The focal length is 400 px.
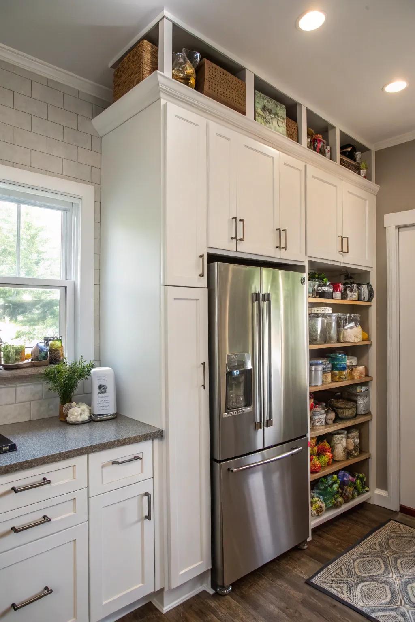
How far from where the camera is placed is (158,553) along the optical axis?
1.91m

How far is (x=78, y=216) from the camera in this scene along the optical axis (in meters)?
2.34

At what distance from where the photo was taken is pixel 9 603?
4.84 ft

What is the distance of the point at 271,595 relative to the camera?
2.07m

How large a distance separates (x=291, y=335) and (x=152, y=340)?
3.02 ft

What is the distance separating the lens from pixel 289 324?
243 cm

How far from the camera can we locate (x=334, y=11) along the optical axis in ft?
6.03

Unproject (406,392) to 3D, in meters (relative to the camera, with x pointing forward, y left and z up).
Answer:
(3.15, -1.57, -0.65)

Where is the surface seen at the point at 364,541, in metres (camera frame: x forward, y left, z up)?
(2.63, -1.03, -1.52)

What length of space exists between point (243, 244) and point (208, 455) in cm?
114

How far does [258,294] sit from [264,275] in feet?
0.41

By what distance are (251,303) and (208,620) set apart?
61.0 inches

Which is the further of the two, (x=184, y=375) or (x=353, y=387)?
(x=353, y=387)

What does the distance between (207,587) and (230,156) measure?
2.30 m

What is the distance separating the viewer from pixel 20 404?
2088mm

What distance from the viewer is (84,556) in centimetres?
168

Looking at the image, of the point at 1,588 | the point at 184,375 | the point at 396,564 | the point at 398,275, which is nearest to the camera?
the point at 1,588

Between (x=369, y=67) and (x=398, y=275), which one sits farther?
(x=398, y=275)

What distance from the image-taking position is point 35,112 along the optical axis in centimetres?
216

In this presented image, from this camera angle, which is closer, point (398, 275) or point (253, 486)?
point (253, 486)

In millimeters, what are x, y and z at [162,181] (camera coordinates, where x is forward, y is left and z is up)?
(1908, 214, 620)

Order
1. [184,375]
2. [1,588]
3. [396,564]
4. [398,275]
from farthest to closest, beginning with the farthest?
[398,275] > [396,564] > [184,375] > [1,588]

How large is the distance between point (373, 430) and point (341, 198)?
1900 millimetres
